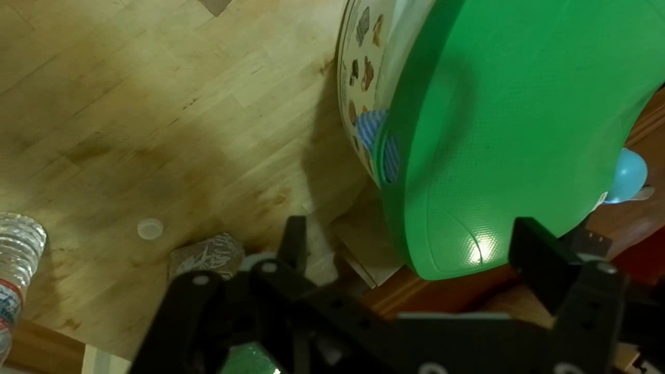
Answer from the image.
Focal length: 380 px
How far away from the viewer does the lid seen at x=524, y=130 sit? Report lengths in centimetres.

27.4

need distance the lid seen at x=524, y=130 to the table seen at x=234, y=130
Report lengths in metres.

0.305

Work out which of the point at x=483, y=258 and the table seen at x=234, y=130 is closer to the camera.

point at x=483, y=258

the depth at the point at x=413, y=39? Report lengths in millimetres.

237

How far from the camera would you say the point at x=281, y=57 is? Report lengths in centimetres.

41.4

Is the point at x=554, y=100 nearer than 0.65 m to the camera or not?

Yep.

